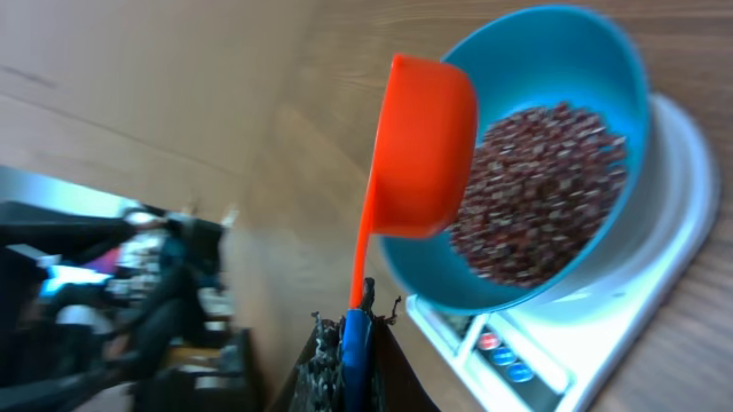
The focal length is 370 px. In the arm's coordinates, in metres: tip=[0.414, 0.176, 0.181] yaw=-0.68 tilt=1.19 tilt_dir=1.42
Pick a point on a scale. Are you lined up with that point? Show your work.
Scale: pixel (533, 354)
Going straight down, the gripper lands at: (639, 376)
Error right in the image ≈ -0.047 m
Error up in the image ≈ 0.013 m
Image right, in the arm's axes = (cos(yaw), sin(yaw)) = (cos(-0.68), sin(-0.68)) = (0.778, -0.629)
Image up, in the arm's axes = (-sin(yaw), cos(yaw)) = (0.629, 0.778)
Move = error right × image right + error up × image up = -0.047 × (0.778, -0.629) + 0.013 × (0.629, 0.778) = (-0.028, 0.040) m
New position = tip + move = (0.414, 0.176) + (-0.028, 0.040) = (0.386, 0.216) m
Length of the move = √((-0.028)² + 0.040²) = 0.049 m
Lined up (within 0.02 m)? 0.049 ≥ 0.02, so no
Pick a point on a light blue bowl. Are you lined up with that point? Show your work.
Light blue bowl: pixel (548, 56)
Going straight down, the gripper lands at: (639, 376)
Error right in the image ≈ 0.029 m (measured in the arm's xy plane; from this camera angle, the point appears left of the landing spot)
Error up in the image ≈ 0.166 m
Image right, in the arm's axes = (cos(yaw), sin(yaw)) = (cos(-0.68), sin(-0.68)) = (0.778, -0.629)
Image up, in the arm's axes = (-sin(yaw), cos(yaw)) = (0.629, 0.778)
Move = error right × image right + error up × image up = 0.029 × (0.778, -0.629) + 0.166 × (0.629, 0.778) = (0.127, 0.111) m
New position = tip + move = (0.414, 0.176) + (0.127, 0.111) = (0.541, 0.287) m
Length of the move = √(0.127² + 0.111²) = 0.169 m
Lined up (within 0.02 m)? 0.169 ≥ 0.02, so no
